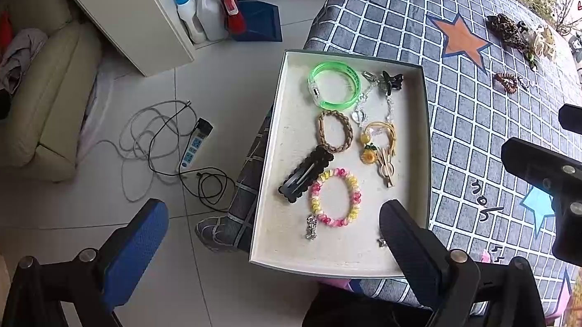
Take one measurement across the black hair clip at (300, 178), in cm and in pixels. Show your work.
Physical span ≈ 8.1 cm
Opposite edges: (284, 197), (326, 150)
Span in pixels = √((326 − 284)² + (197 − 150)²) = 63 px
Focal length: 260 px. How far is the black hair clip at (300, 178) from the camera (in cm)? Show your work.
Depth = focal length × physical span ÷ span in pixels = 260 × 8.1 ÷ 63 = 33.4 cm
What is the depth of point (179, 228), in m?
0.859
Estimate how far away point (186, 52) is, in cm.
106.4
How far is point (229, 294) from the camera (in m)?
0.757
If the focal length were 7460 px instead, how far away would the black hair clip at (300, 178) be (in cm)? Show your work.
Depth = focal length × physical span ÷ span in pixels = 7460 × 8.1 ÷ 63 = 959.1 cm
